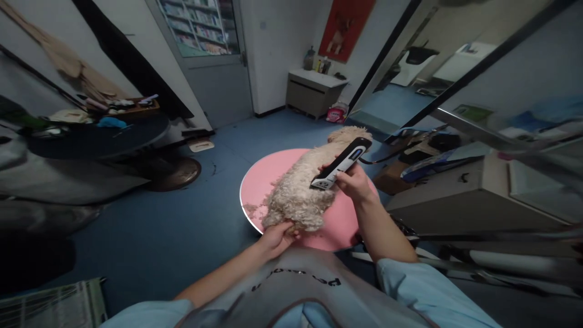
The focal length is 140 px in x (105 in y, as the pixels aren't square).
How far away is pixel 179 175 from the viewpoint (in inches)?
63.35

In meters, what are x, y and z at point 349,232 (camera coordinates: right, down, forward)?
(0.272, 0.384, 0.629)

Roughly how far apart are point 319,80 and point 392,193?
2.16m

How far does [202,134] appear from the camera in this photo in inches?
78.49

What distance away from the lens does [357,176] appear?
0.988 ft

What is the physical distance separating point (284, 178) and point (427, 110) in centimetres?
235.2

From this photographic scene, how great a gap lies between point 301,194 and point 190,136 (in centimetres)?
213.8

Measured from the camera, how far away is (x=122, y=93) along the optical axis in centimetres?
104.1

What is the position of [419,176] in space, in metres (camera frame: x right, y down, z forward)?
(1.281, 0.126, 1.389)

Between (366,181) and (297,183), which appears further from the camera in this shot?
(297,183)

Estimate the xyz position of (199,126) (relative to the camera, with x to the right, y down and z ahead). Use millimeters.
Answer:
(-1112, -672, 1797)

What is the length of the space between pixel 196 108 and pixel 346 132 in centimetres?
181.2

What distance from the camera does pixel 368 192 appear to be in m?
0.30

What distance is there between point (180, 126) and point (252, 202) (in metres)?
1.66

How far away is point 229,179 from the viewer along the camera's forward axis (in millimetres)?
1748

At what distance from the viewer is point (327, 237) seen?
59.7 cm

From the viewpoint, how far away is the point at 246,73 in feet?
5.75

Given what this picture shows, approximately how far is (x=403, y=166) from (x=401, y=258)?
1.73 meters

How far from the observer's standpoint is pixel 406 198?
132.6 cm
